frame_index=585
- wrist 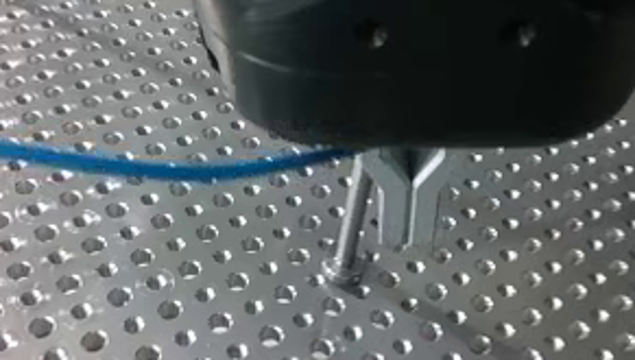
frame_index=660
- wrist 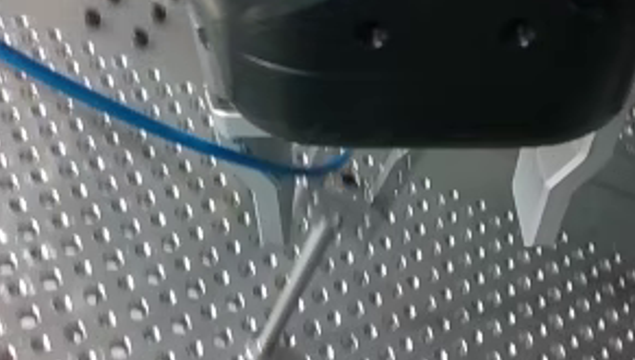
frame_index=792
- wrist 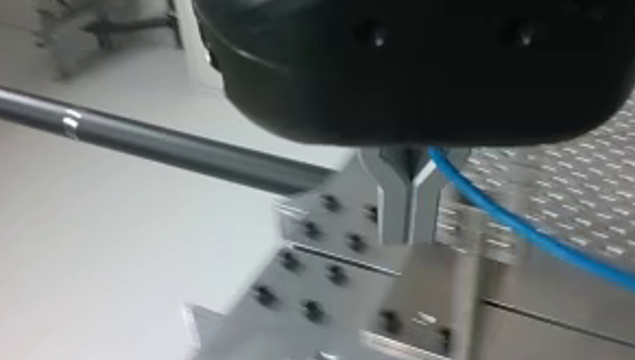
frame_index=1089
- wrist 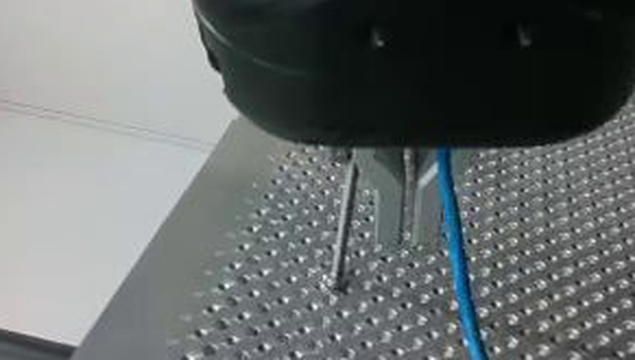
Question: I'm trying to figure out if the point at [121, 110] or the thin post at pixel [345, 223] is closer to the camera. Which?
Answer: The thin post at pixel [345, 223].

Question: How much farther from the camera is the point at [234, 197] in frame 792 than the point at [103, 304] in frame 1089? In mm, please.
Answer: 314mm.

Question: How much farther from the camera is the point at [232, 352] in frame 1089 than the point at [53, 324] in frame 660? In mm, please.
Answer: 109mm.

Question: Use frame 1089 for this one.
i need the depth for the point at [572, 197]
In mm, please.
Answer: 552mm.

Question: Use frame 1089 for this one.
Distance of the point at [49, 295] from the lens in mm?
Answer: 1323mm.

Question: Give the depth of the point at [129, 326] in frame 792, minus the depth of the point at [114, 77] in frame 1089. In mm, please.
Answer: -312mm.

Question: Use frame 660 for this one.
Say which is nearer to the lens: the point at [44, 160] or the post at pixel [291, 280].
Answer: The post at pixel [291, 280].

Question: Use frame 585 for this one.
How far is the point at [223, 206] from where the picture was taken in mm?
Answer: 304mm.

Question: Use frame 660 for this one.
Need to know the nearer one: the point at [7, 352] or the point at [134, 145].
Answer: The point at [7, 352].

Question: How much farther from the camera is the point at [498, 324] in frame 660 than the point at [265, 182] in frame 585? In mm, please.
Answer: 57mm.

